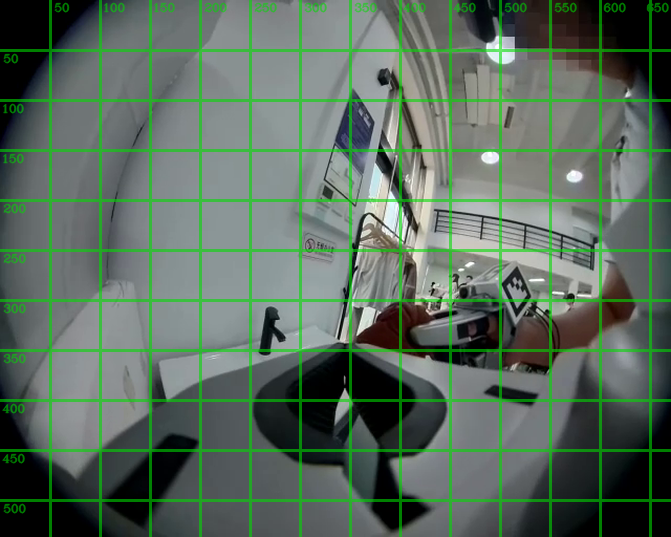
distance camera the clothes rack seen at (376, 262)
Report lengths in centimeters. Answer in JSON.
{"answer_cm": 132.4}
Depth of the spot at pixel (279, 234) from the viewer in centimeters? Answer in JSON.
{"answer_cm": 59.6}
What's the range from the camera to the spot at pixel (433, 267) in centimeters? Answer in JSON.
{"answer_cm": 533.1}
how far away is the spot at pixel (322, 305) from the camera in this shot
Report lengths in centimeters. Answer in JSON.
{"answer_cm": 89.2}
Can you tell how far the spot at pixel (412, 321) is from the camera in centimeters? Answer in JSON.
{"answer_cm": 19.1}
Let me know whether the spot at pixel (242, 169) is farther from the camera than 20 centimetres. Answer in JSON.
{"answer": true}
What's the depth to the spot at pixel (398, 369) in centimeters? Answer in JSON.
{"answer_cm": 6.7}
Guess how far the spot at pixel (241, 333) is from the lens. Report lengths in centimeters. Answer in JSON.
{"answer_cm": 52.0}
